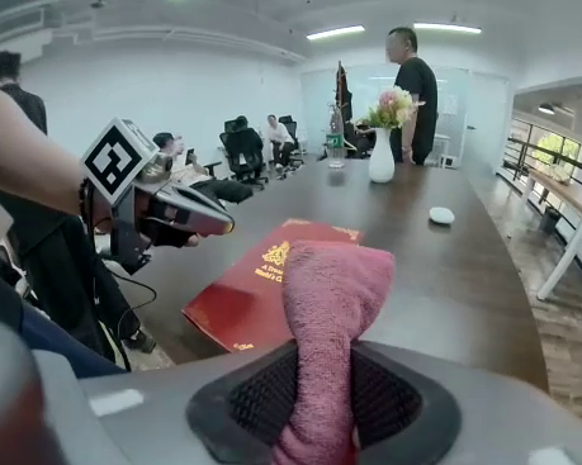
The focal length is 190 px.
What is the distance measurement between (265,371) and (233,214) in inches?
22.44

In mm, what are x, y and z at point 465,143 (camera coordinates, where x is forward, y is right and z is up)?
(2925, 3669, 2060)

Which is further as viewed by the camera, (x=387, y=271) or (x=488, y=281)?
(x=488, y=281)

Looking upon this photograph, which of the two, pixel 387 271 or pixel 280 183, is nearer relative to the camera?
pixel 387 271

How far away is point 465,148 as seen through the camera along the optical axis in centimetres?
296.3

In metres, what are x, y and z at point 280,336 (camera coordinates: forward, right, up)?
(0.191, -0.014, -0.112)

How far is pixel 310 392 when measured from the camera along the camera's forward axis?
0.274 feet

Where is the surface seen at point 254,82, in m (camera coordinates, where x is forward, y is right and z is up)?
(3.547, -0.866, 3.133)

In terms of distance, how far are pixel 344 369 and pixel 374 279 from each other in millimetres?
55

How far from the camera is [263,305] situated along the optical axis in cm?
23.3

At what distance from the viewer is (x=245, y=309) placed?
23.3 centimetres

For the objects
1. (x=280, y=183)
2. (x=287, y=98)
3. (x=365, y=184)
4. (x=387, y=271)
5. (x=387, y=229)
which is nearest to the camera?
(x=387, y=271)

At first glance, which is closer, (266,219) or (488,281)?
(488,281)

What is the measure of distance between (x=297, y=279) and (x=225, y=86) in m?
4.296

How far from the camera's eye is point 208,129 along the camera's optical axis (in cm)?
315.4

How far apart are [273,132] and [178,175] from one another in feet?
9.165

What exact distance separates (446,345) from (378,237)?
0.838ft

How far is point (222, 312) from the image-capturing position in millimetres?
234

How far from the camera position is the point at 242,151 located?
2995mm

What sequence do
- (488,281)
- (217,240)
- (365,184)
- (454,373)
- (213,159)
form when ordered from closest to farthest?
(454,373), (488,281), (217,240), (365,184), (213,159)

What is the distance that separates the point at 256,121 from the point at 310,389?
4524 mm

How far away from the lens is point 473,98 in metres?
2.468

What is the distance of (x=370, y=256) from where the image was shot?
4.38 inches
